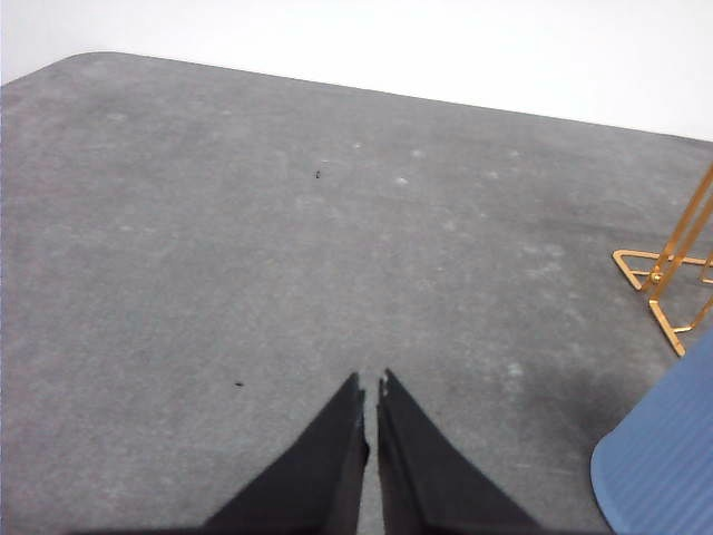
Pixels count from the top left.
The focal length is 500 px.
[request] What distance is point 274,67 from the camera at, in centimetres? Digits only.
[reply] 68.3
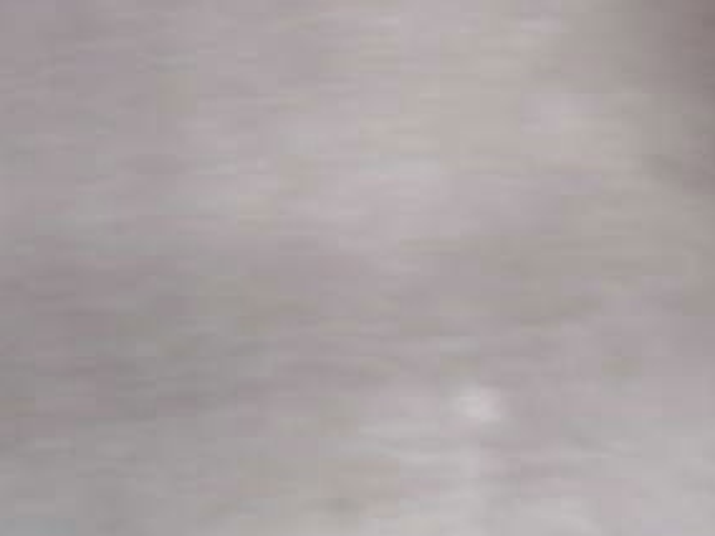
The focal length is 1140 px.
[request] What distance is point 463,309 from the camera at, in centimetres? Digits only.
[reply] 30.7
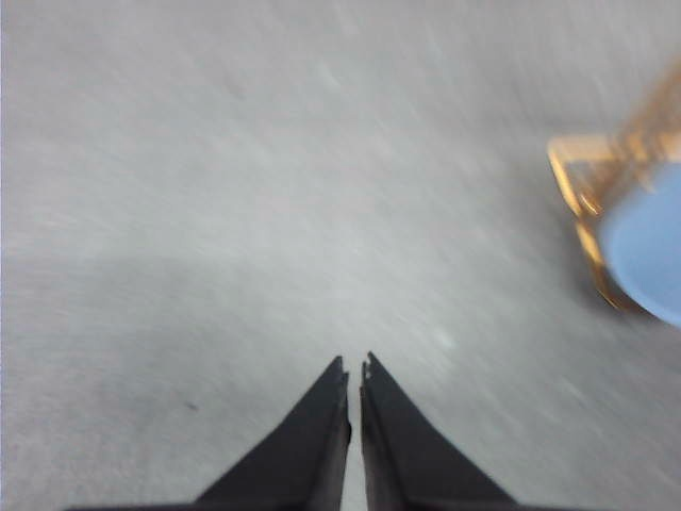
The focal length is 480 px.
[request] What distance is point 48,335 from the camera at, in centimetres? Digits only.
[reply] 28.8
